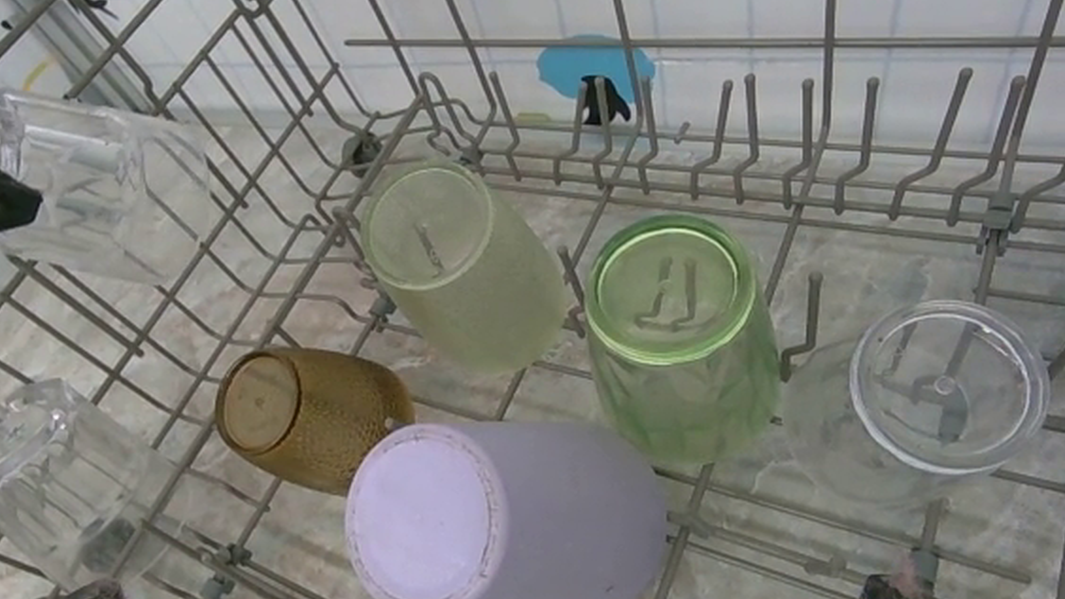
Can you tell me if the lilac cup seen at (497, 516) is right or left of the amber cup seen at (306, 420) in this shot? right
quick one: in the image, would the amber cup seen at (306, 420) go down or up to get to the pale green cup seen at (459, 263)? up
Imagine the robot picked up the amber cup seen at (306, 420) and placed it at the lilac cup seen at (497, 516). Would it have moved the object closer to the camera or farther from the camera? closer
